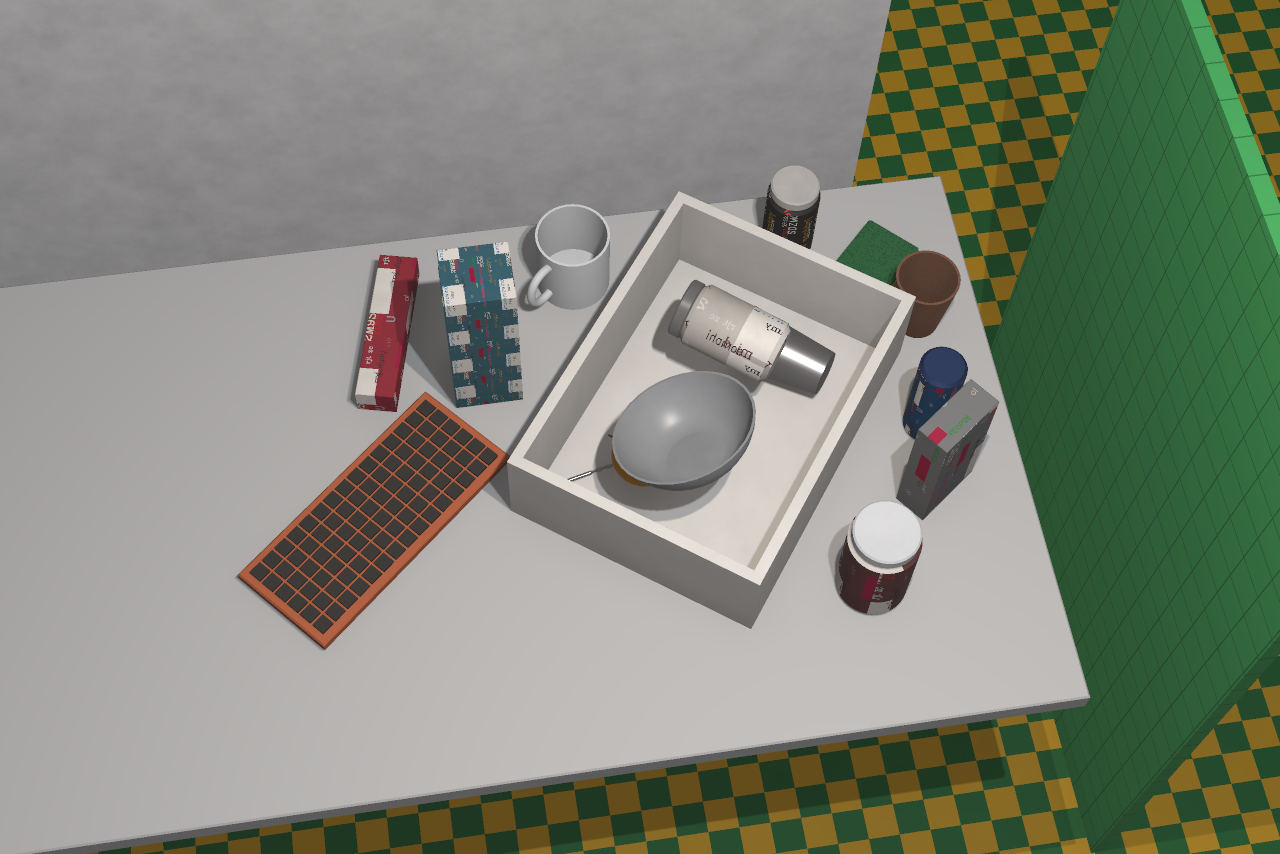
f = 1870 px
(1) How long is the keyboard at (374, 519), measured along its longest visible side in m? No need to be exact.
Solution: 0.3
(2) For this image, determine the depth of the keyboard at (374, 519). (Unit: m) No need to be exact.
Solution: 2.1
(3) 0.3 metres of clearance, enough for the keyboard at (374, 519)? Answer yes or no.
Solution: Yes
